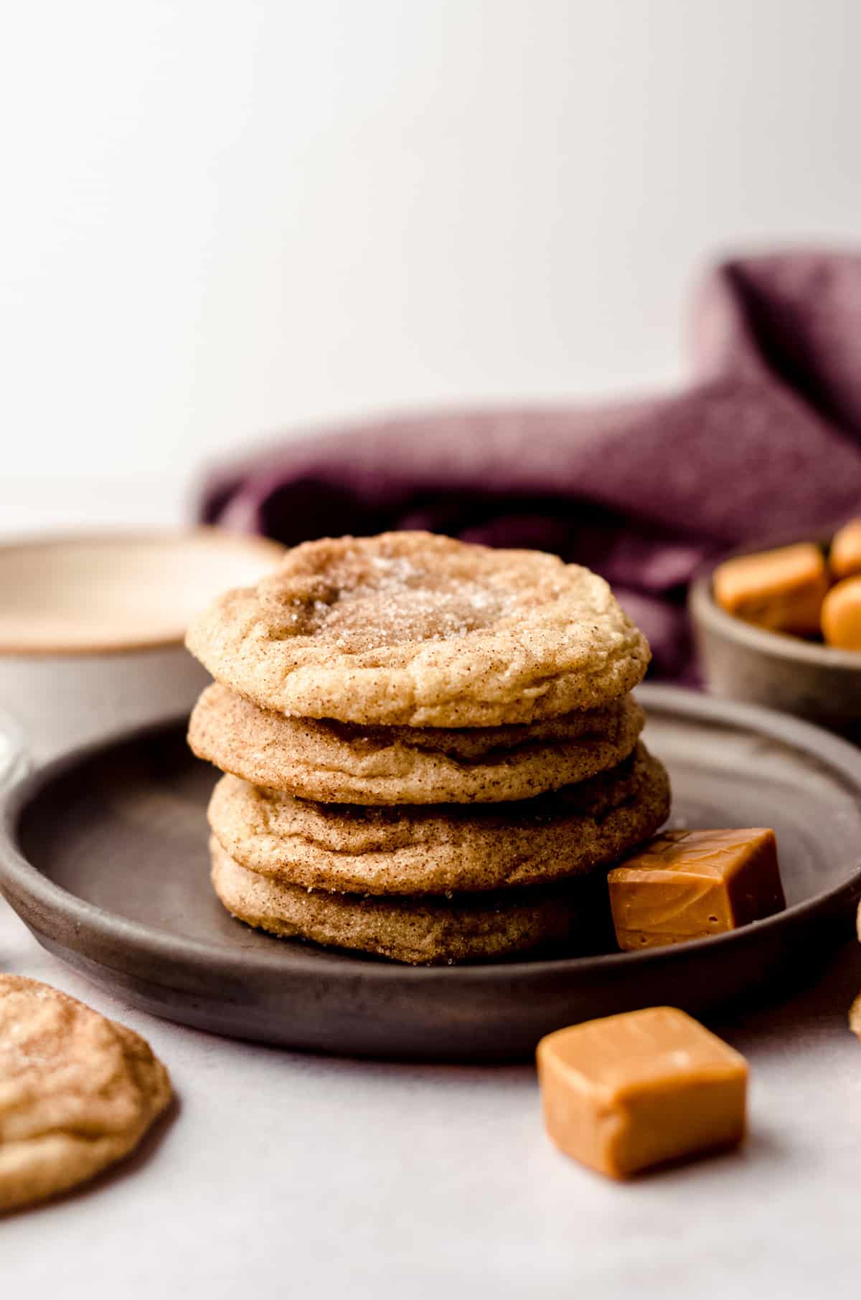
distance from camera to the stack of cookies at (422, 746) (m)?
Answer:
0.354
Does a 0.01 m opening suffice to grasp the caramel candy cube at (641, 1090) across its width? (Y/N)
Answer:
N
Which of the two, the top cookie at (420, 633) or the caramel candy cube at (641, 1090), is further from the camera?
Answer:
top cookie
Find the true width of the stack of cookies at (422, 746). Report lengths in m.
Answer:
0.074
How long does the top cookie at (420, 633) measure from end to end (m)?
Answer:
0.072
